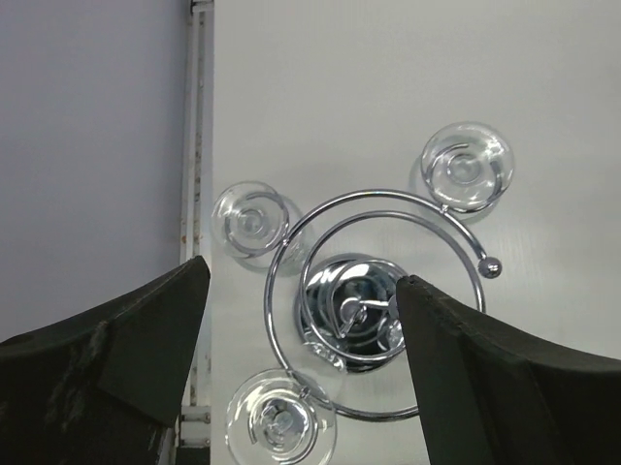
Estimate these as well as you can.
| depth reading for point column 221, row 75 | 55 centimeters |
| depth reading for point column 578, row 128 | 50 centimeters |
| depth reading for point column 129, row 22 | 44 centimeters |
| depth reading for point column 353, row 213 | 50 centimeters |
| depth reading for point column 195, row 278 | 14 centimeters |
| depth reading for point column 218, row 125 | 53 centimeters |
